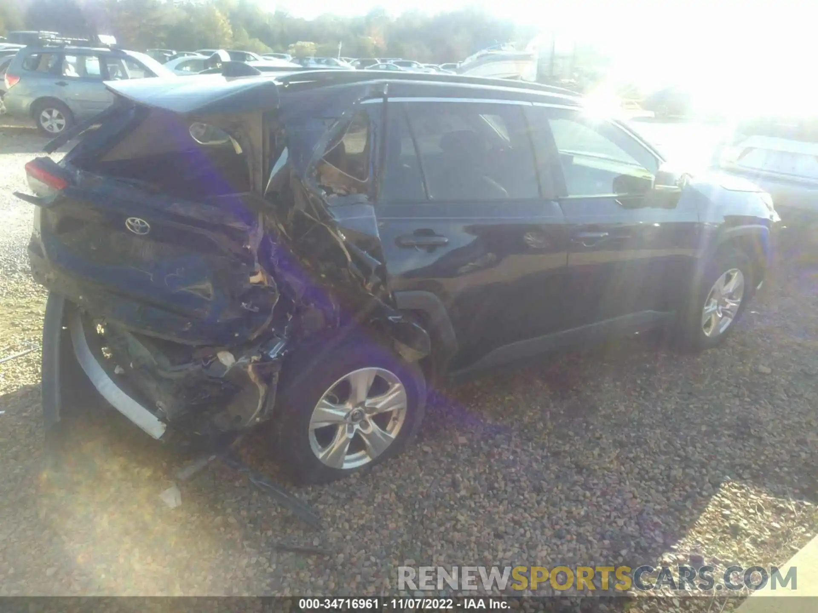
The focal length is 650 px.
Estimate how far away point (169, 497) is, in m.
2.943
